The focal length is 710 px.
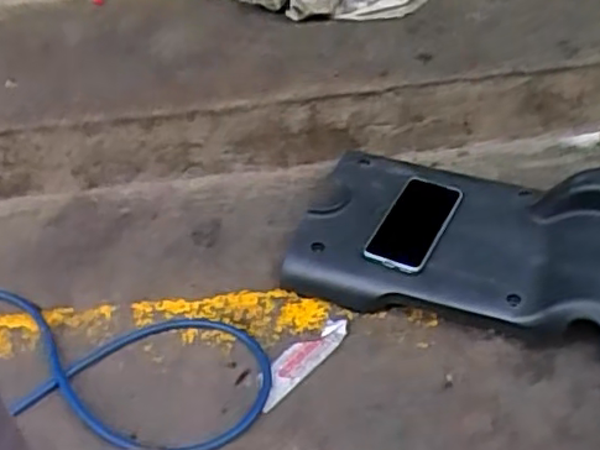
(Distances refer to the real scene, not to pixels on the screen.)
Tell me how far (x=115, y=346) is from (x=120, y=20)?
24.18 inches

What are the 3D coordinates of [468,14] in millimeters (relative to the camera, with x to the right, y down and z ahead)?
(255, -319, 1067)

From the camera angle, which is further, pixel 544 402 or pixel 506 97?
pixel 506 97

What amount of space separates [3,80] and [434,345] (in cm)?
70.5

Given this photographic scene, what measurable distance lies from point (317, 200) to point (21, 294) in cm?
39.8

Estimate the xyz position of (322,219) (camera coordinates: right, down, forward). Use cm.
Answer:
(2.9, -0.7, 92.7)

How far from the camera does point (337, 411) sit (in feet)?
2.564

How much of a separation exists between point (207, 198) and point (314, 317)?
270mm

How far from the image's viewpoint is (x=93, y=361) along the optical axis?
84.5 cm

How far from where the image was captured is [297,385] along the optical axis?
811 mm

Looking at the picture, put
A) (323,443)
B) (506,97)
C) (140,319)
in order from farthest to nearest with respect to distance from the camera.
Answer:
1. (506,97)
2. (140,319)
3. (323,443)

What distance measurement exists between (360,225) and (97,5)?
65.5 cm

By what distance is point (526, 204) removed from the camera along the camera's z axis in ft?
2.978

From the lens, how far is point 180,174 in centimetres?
106.6

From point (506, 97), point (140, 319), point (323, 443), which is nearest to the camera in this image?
point (323, 443)

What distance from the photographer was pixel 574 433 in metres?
0.737

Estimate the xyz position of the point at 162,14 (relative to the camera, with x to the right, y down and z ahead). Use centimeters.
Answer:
(-22.8, -35.1, 119.1)

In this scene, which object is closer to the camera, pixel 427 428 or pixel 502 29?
pixel 427 428

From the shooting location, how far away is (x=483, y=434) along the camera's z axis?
2.454 feet

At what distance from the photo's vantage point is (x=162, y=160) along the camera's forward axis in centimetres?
105.2

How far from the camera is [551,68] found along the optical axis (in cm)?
97.5

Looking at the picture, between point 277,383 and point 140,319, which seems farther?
point 140,319

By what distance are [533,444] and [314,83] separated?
1.785ft
